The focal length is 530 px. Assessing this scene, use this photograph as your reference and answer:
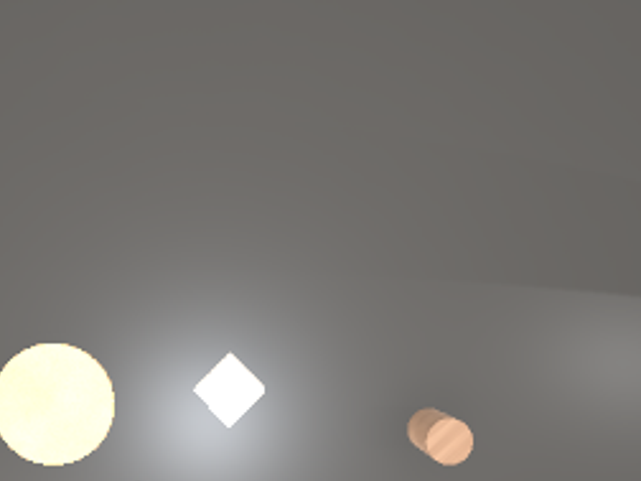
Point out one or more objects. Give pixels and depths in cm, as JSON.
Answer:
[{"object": "cylinder", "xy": [441, 436], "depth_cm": 38.0}, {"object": "block", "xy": [230, 388], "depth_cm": 36.8}, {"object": "coaster", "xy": [54, 403], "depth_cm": 37.6}]

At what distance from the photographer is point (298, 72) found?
44.9cm

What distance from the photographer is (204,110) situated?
17.04 inches

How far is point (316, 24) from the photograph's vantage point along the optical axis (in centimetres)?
45.7

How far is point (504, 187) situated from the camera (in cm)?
46.0

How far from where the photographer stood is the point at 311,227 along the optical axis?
1.417ft

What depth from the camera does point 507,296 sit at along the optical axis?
1.470 feet

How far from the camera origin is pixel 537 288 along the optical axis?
0.45m

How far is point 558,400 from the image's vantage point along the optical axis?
0.44m
